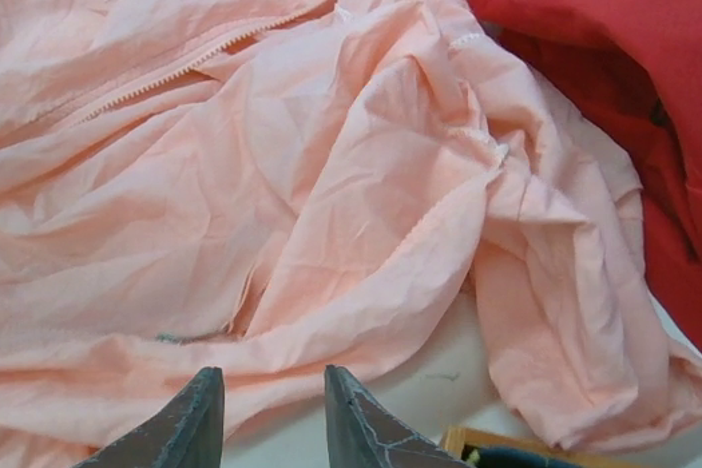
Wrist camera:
**Question:** How far are the tips of the gripper jaws from the fabric near (701,72)?
**Answer:** The fabric near (701,72) is 20.3 cm away.

**Question:** Which way must you shift to be aligned with the paler pink garment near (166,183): left or right?
**Answer:** Pretty sure it's left.

**Question:** Advance the TCP 26 cm along its approach direction: would it remain short of the paler pink garment?
**Answer:** No

